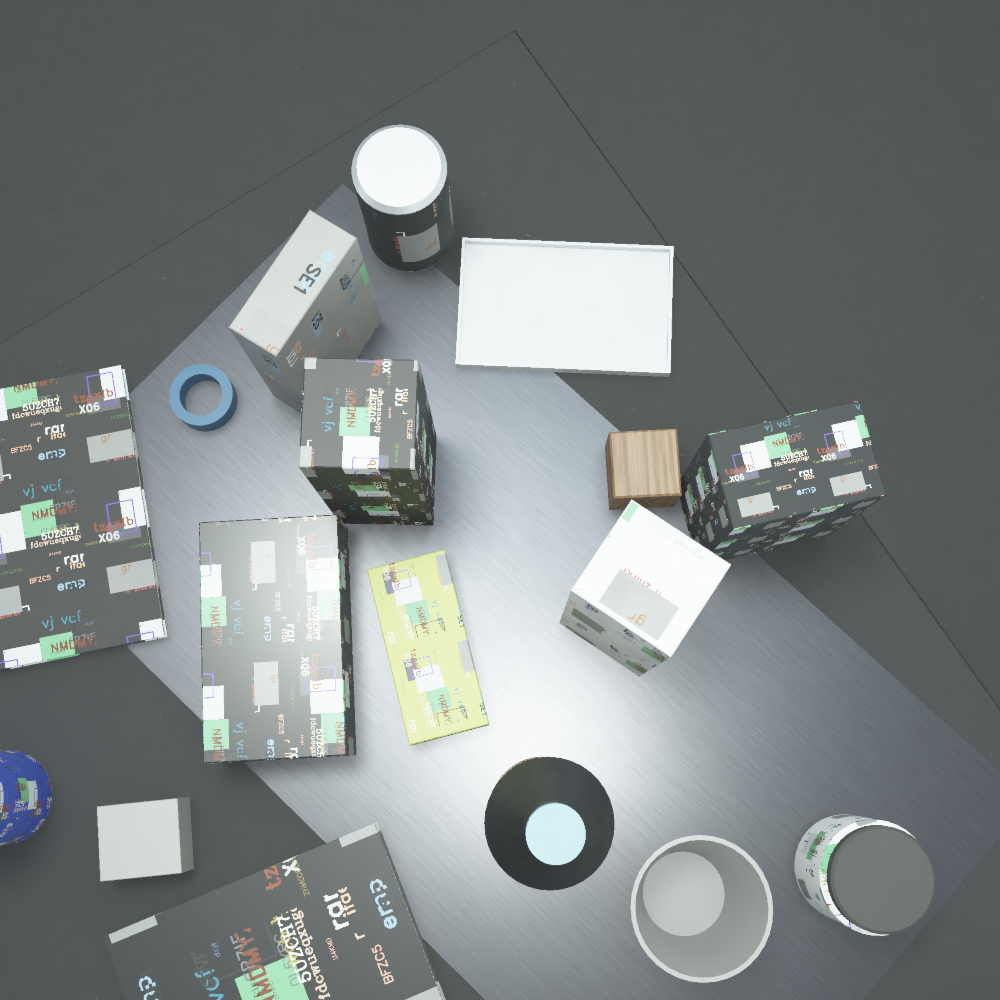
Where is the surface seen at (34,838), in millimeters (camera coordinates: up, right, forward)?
(-242, -333, 983)

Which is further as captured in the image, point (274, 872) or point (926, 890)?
point (274, 872)

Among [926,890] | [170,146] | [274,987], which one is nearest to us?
[926,890]

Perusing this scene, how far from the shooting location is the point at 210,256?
1062mm

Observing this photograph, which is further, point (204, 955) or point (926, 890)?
point (204, 955)

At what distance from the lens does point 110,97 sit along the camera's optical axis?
1.75 m

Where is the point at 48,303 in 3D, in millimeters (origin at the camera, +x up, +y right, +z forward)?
(244, -560, 1704)

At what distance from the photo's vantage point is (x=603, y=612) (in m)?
0.81

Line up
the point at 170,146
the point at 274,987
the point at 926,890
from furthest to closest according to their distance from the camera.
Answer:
1. the point at 170,146
2. the point at 274,987
3. the point at 926,890

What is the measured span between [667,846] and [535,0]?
49.00 inches

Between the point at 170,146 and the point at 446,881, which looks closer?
the point at 446,881

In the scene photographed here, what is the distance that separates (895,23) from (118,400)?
120.7cm

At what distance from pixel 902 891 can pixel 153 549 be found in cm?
57.3

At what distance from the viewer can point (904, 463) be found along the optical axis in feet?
5.44

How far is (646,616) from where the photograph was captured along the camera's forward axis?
2.637 ft

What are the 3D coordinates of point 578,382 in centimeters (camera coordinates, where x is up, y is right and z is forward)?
(8.9, 5.9, 104.1)

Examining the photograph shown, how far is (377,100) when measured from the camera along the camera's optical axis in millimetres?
1750

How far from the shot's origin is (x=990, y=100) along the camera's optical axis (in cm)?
174.3

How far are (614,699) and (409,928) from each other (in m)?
0.21

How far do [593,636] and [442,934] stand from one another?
237 millimetres

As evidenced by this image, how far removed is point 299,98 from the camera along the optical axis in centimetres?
175.2

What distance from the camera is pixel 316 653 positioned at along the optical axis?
0.94m

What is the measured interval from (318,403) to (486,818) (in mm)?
265
